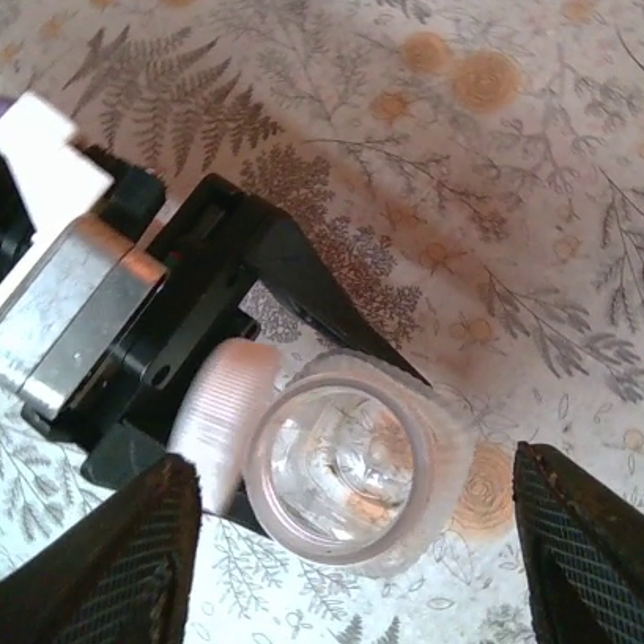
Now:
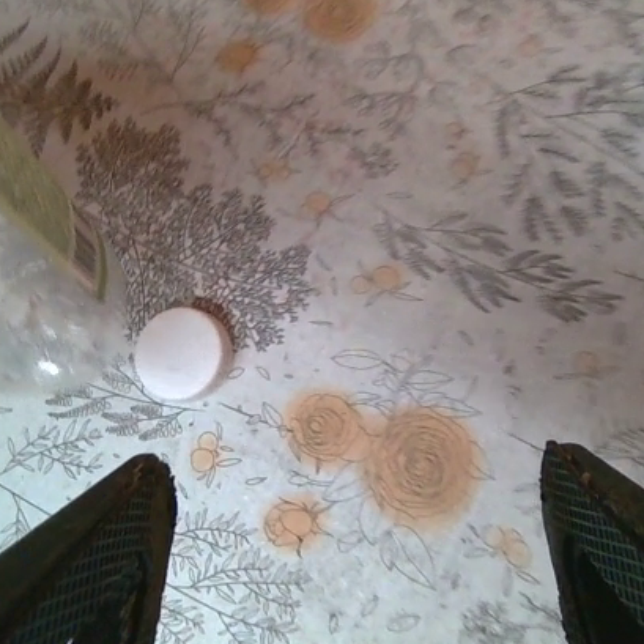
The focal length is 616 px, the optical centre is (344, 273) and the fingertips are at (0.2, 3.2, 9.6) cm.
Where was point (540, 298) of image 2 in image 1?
[607, 376]
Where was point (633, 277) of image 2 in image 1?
out of view
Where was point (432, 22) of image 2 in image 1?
[565, 109]
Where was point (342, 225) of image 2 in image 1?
[452, 277]
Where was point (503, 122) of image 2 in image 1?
[609, 214]
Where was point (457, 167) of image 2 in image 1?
[560, 247]
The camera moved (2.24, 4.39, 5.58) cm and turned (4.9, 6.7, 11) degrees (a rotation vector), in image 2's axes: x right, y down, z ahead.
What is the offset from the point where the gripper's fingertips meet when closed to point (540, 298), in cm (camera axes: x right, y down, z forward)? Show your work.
In image 1: (607, 376)
Lens distortion: small
With the camera's turn undone = (607, 376) rotated by (-4.9, -6.7, -11) degrees = (548, 381)
Disparity in y = 381 − 298 = 83 px
Pixels from centre = 381 − 273 = 108 px
Depth = (focal length × move down − pixels from centre × move ahead) ÷ disparity = (616 × 4.39 − 108 × 5.58) ÷ 83 = (2704.24 − 602.64) ÷ 83 = 2101.6 ÷ 83 = 25.3 cm
Right of the camera = (x − centre x) × depth ÷ focal length = (540 − 344) × 25.3 ÷ 616 = 8.1 cm
Down from the camera = (y − centre y) × depth ÷ focal length = (298 − 273) × 25.3 ÷ 616 = 1.0 cm
From the fingertips = (right, down, depth) − fingertips = (8.1, 1.0, 25.3) − (0.2, 3.2, 9.6) = (7.9, -2.2, 15.7) cm
Is that point where the fingertips would close? no
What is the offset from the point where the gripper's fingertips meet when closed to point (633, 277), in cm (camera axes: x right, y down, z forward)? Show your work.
In image 1: out of view, so can't triangulate
Depth ≈ 25.1 cm
Right of the camera = (x − centre x) × depth ÷ focal length = (633 − 344) × 25.1 ÷ 616 = 11.8 cm
Down from the camera = (y − centre y) × depth ÷ focal length = (277 − 273) × 25.1 ÷ 616 = 0.2 cm
From the fingertips = (right, down, depth) − fingertips = (11.8, 0.2, 25.1) − (0.2, 3.2, 9.6) = (11.6, -3.0, 15.5) cm
Is that point where the fingertips would close? no
